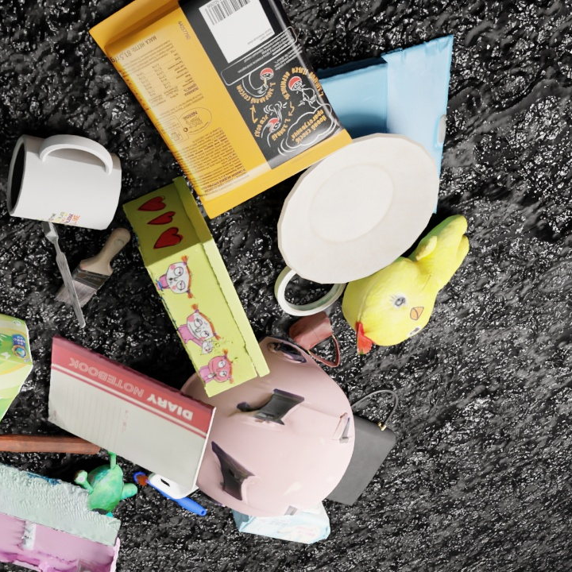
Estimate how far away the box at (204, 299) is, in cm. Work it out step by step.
Edge pixels: (152, 191), (236, 385)
Physical size across the view ≈ 23.0 cm
Size in pixels = √((236 − 152)² + (385 − 191)²) = 211 px
Focal length ≈ 730 px
Depth = focal length × physical size ÷ size in pixels = 730 × 23.0 ÷ 211 = 79.6 cm
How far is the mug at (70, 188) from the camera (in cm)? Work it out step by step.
Edge pixels: (7, 182), (121, 182)
Physical size across the view ≈ 10.6 cm
Size in pixels = 121 − 7 = 114 px
Depth = focal length × physical size ÷ size in pixels = 730 × 10.6 ÷ 114 = 67.9 cm
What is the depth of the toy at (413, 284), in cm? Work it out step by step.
Edge pixels: (346, 321), (469, 240)
Physical size across the view ≈ 18.3 cm
Size in pixels = √((469 − 346)² + (321 − 240)²) = 147 px
Depth = focal length × physical size ÷ size in pixels = 730 × 18.3 ÷ 147 = 90.9 cm
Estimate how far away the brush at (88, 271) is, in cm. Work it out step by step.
Edge pixels: (127, 229), (67, 304)
Physical size across the view ≈ 10.2 cm
Size in pixels = √((127 − 67)² + (304 − 229)²) = 96 px
Depth = focal length × physical size ÷ size in pixels = 730 × 10.2 ÷ 96 = 77.6 cm
